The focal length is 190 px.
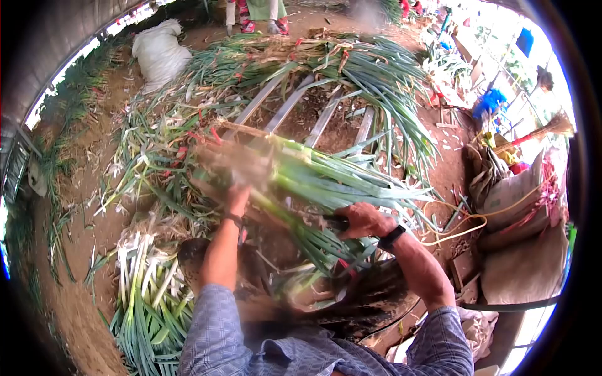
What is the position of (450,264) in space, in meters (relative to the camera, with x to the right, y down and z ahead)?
(0.831, 0.431, 0.648)

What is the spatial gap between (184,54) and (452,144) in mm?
2462

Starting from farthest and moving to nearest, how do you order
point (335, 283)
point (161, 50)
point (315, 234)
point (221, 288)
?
point (161, 50) > point (335, 283) > point (315, 234) > point (221, 288)

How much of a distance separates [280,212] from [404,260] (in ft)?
1.253

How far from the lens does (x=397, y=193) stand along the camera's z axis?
54.5cm

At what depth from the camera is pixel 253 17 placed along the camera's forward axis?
54.81 inches

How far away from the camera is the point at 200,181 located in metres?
0.674

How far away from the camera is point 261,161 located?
2.081 ft

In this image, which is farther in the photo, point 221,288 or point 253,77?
point 253,77

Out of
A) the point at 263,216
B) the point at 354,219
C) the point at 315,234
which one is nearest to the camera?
the point at 354,219

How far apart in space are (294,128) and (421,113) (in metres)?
1.050

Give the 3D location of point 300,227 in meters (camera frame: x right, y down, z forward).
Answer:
(0.038, 0.140, 0.570)

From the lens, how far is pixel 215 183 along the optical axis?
69.0cm

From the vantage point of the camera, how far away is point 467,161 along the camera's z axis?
0.940m

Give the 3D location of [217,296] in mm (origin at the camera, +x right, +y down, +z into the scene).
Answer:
(-120, 196, 266)

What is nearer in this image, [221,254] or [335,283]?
[221,254]

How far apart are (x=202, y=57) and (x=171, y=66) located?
0.321 meters

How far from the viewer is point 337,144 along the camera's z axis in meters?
1.066

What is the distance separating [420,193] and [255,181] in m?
0.598

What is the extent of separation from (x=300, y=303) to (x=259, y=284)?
0.742ft

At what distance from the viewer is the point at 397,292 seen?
1.122ft

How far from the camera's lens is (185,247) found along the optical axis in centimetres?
39.3

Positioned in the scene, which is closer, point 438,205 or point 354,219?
point 354,219
